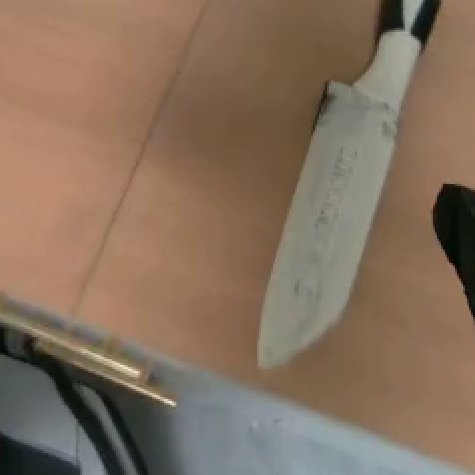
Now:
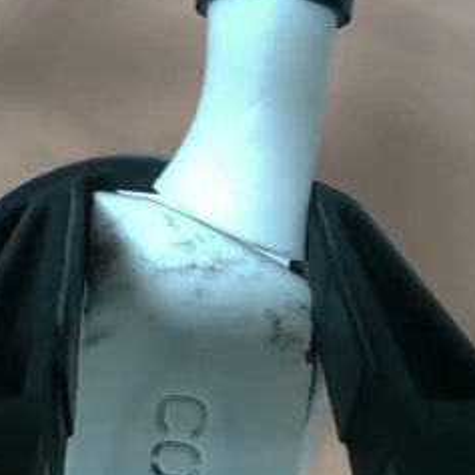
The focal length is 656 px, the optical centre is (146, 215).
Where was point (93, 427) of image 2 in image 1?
out of view
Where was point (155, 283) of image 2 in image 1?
out of view
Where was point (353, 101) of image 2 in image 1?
out of view
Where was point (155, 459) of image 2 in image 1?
out of view
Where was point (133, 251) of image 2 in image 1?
out of view
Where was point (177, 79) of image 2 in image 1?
out of view
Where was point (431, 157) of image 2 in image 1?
out of view
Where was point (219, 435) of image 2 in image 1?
out of view
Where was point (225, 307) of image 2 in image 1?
out of view
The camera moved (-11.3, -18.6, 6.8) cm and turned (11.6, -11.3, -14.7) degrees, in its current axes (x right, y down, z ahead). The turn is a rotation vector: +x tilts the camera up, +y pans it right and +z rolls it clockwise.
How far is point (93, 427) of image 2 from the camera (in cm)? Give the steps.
Same point in image 1: out of view, so can't triangulate
Depth by eye: about 12.5 cm
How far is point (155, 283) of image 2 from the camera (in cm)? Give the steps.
Same point in image 1: out of view, so can't triangulate
Depth by eye: about 12.2 cm
